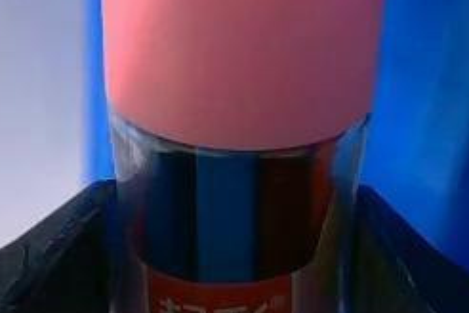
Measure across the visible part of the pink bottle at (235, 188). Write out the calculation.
True size ≈ 3.8 cm
Edges: (119, 188), (353, 188)
Apparent size = 353 − 119 = 234 px
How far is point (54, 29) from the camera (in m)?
0.25
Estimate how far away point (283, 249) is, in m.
0.12
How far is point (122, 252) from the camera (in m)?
0.13
